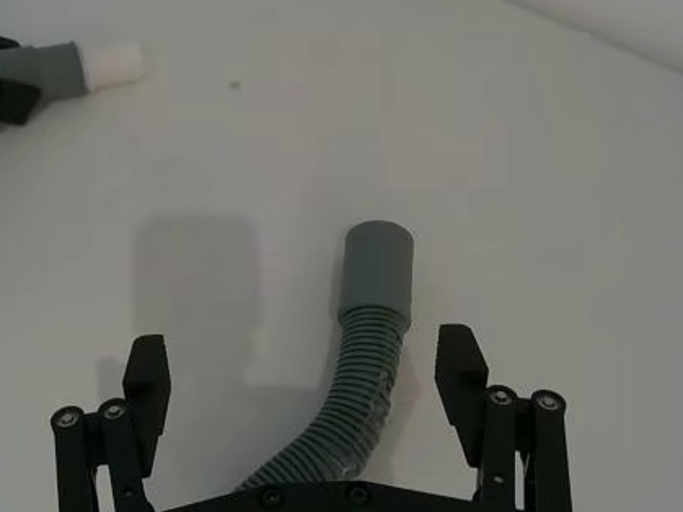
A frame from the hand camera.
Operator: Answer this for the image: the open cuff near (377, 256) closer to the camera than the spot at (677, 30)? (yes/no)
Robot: Yes
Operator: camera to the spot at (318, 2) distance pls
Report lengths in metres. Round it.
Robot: 0.35 m
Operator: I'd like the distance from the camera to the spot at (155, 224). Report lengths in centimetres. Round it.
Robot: 25 cm
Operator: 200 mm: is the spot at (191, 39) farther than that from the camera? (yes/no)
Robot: Yes
